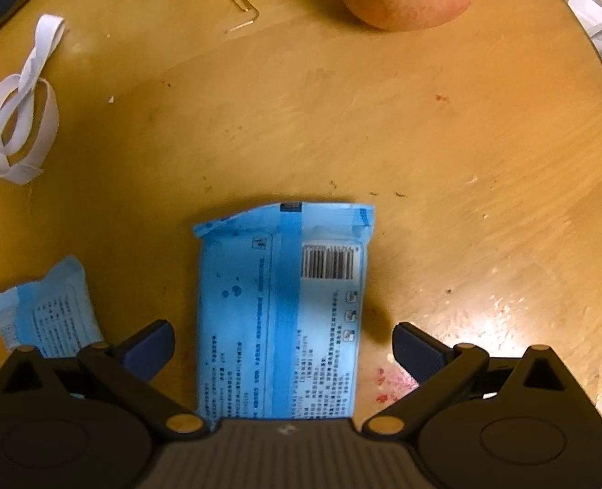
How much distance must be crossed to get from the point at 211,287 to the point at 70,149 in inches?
4.14

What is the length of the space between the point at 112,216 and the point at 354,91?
0.13 m

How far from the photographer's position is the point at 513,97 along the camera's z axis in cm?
15.2

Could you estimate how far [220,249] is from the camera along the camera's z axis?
140 mm

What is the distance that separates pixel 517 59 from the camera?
15.4 centimetres

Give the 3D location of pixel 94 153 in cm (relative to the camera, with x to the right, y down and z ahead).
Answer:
(-10.1, -4.5, 14.3)

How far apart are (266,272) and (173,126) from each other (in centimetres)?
8.1

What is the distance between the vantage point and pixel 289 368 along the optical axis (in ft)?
0.45

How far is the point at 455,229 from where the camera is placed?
147mm

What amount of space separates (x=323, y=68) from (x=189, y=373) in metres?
0.16

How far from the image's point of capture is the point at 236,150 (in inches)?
5.75

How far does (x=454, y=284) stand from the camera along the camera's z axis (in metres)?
0.15

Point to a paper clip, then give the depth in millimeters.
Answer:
[243,6], 148 millimeters

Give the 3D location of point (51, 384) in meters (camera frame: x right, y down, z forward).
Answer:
(-0.057, 0.032, 0.058)

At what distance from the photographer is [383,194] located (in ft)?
0.48
